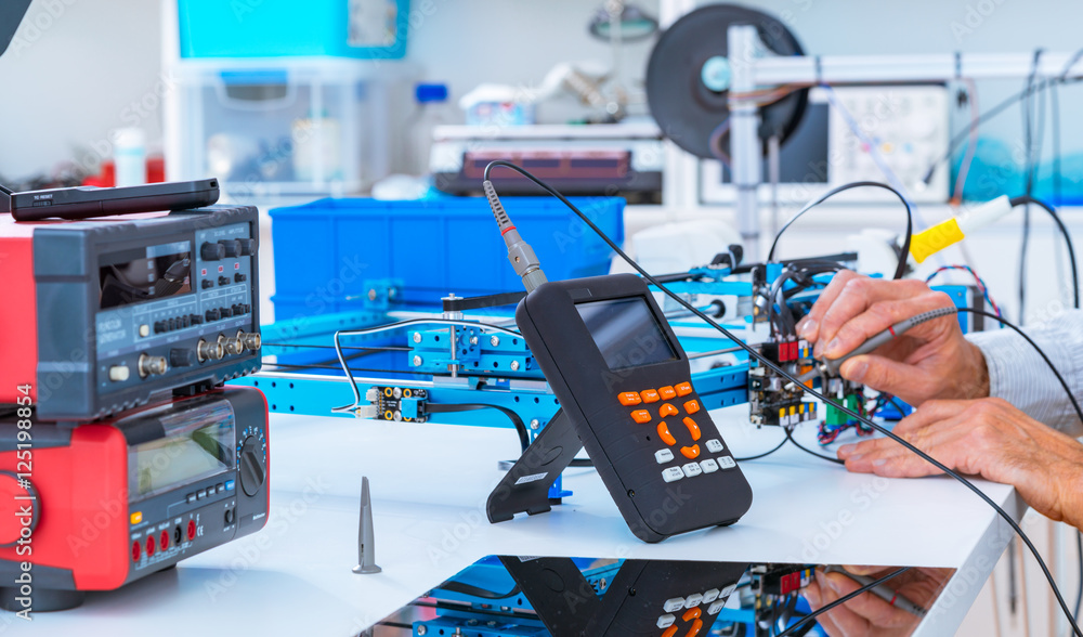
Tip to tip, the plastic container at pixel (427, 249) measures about 0.4 m.
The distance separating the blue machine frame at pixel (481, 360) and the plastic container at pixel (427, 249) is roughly 0.5 m.
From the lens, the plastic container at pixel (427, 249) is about 1.7 m away.
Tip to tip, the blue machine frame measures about 0.6 m.
